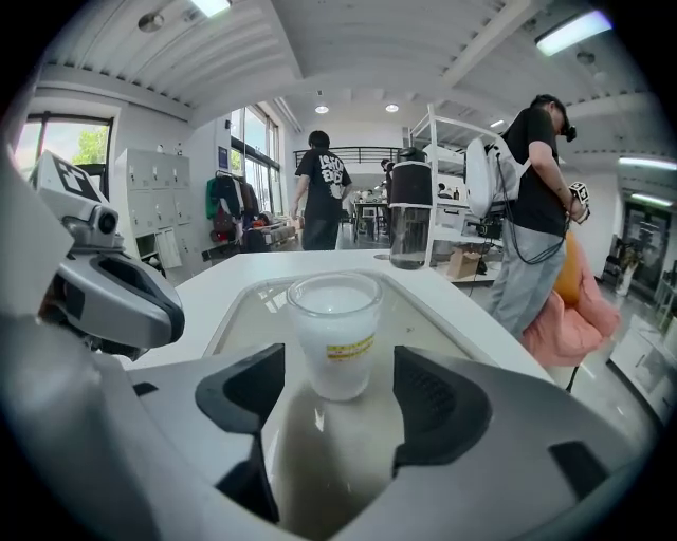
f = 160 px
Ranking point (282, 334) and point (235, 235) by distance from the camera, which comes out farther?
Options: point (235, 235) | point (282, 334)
point (235, 235)
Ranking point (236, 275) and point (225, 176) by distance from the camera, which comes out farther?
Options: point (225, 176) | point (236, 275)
point (225, 176)
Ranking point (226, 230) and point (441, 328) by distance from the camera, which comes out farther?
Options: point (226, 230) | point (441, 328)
point (226, 230)
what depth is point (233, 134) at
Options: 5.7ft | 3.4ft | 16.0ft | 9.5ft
9.5ft
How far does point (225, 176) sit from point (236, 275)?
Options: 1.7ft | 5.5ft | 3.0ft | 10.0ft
10.0ft
